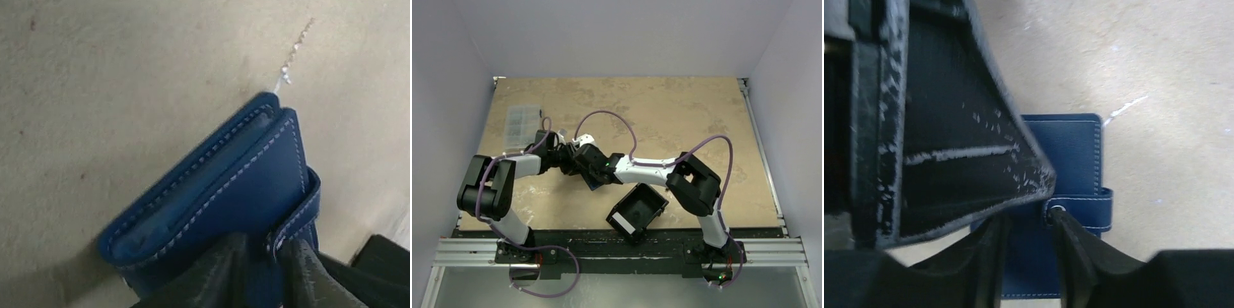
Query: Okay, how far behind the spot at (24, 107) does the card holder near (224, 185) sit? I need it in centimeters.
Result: approx. 3.7 cm
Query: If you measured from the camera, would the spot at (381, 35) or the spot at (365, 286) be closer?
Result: the spot at (365, 286)
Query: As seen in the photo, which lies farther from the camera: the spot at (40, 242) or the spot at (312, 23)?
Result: the spot at (312, 23)
